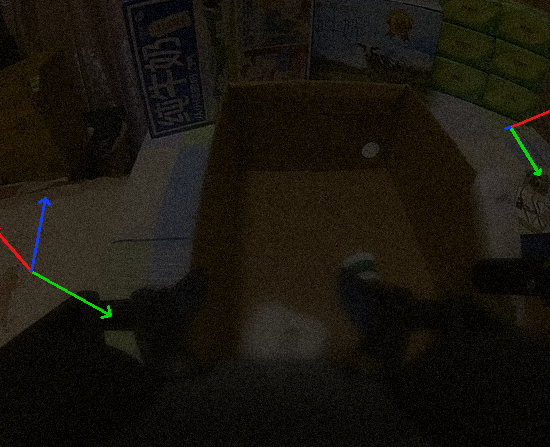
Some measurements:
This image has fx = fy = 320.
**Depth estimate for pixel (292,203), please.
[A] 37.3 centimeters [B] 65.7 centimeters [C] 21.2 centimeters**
A

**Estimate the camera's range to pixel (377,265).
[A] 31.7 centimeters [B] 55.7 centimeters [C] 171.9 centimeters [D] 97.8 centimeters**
A

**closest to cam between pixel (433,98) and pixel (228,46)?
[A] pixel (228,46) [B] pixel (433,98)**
A

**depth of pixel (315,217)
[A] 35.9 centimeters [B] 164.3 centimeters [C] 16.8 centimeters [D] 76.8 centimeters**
A

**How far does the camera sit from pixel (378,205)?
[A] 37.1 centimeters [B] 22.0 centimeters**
A

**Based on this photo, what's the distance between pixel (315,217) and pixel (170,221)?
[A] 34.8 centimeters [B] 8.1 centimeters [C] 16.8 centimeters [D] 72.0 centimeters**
C

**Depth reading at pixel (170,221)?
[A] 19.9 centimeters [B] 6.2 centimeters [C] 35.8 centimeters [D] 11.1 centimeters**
C

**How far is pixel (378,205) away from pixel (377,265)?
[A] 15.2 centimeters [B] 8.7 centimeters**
B

